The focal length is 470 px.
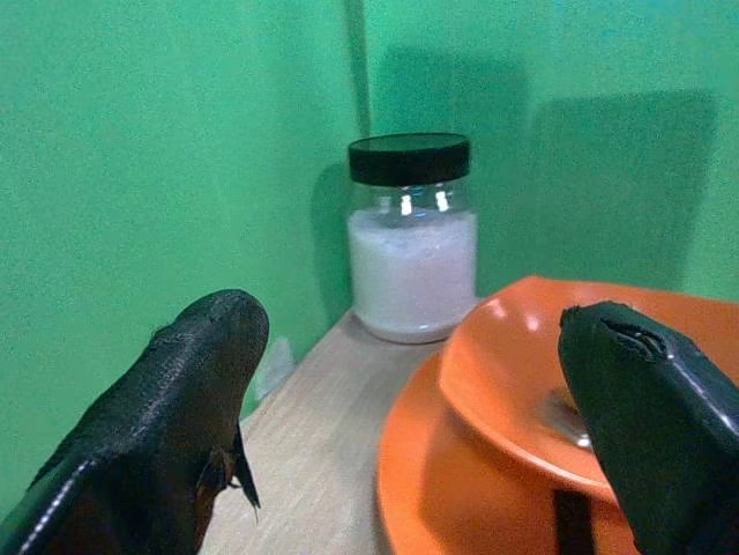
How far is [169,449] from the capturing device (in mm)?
63

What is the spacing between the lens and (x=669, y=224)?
1.268 feet

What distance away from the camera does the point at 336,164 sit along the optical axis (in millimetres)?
402

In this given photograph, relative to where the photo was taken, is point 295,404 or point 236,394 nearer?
point 236,394

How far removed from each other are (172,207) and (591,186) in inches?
12.79

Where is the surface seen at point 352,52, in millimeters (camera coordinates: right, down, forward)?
(-17, -196, 408)

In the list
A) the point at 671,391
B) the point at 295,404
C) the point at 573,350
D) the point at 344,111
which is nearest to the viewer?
the point at 671,391

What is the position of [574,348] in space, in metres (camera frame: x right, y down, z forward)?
(0.040, 0.014, 0.094)

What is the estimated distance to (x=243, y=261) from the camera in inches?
12.19

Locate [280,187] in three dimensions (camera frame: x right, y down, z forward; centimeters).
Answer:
(-6.7, -6.5, 33.9)

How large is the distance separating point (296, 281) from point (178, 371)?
29.8cm

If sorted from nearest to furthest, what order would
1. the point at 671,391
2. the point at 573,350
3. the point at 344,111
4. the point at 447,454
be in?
the point at 671,391
the point at 573,350
the point at 447,454
the point at 344,111

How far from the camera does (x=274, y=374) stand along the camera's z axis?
0.341m

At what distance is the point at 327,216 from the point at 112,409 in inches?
13.48

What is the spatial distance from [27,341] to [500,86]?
0.363 m

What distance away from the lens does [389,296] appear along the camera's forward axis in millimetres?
375

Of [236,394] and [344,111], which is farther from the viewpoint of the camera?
[344,111]

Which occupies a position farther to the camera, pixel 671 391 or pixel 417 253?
pixel 417 253

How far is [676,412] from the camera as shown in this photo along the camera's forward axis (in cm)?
6.6

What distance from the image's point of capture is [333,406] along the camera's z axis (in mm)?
321

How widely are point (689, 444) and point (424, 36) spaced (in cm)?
39.6

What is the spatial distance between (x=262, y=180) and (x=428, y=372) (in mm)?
174

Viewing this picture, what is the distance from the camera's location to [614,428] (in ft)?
0.261
